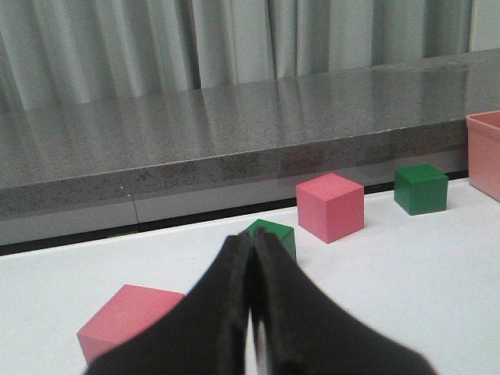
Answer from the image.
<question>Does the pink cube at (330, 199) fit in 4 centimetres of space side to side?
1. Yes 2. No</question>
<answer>2</answer>
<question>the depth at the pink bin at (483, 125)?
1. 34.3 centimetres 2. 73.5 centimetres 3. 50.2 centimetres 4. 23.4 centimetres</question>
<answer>3</answer>
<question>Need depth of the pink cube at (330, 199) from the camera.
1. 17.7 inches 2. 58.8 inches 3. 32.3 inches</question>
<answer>1</answer>
